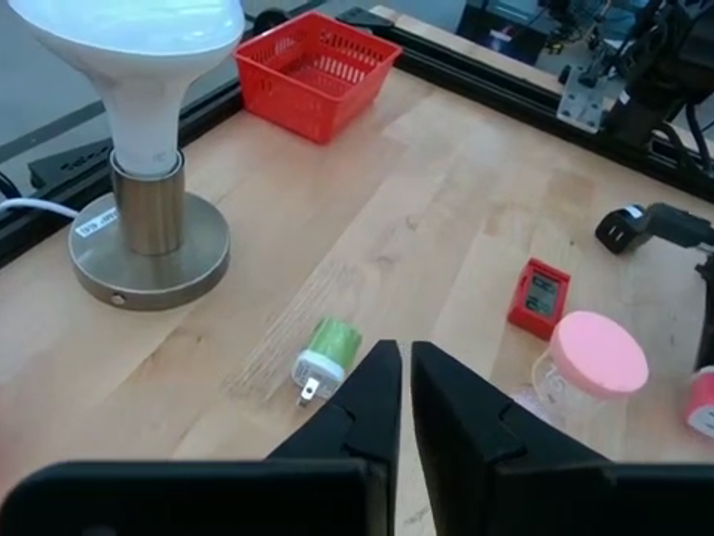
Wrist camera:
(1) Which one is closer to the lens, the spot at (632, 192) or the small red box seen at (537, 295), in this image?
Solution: The small red box seen at (537, 295)
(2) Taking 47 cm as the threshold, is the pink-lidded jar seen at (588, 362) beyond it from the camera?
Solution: Nope
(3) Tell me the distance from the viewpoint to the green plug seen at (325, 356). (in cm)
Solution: 26.5 cm
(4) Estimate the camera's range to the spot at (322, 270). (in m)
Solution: 0.347 m
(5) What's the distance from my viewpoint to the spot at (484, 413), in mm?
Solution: 71 mm
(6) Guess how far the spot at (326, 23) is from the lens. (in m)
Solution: 0.519 m
